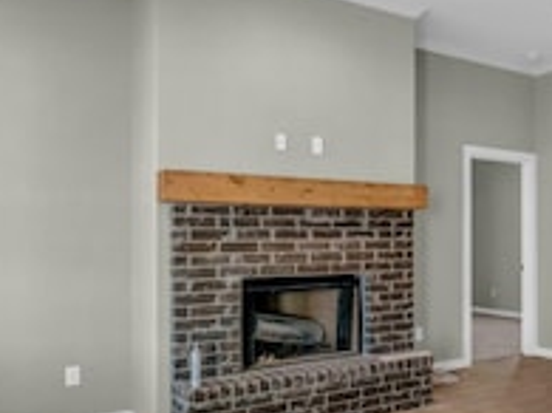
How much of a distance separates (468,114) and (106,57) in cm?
308

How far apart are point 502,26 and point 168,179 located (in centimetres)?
301

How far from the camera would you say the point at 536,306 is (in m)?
6.34

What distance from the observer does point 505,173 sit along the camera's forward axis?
952cm

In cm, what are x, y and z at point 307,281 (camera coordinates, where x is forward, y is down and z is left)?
(483, 53, -26)

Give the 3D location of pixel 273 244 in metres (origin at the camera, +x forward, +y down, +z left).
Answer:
(4.68, 0.26, -0.04)

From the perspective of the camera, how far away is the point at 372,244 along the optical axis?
16.4 feet

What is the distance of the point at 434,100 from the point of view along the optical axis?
6015 mm

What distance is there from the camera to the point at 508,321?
29.1ft

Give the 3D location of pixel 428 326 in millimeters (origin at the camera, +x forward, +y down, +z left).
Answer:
(5808, 1066, -1367)

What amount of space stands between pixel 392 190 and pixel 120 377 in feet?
7.12

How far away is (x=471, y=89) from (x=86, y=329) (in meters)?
3.80

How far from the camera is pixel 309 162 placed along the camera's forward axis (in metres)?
4.76

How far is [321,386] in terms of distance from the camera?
426 cm

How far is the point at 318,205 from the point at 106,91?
149 cm

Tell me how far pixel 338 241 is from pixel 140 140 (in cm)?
142

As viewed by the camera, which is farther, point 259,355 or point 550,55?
point 550,55

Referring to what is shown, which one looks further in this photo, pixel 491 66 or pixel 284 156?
pixel 491 66

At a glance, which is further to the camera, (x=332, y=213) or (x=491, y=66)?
(x=491, y=66)

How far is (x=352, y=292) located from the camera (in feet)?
16.3

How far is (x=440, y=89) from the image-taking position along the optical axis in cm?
605
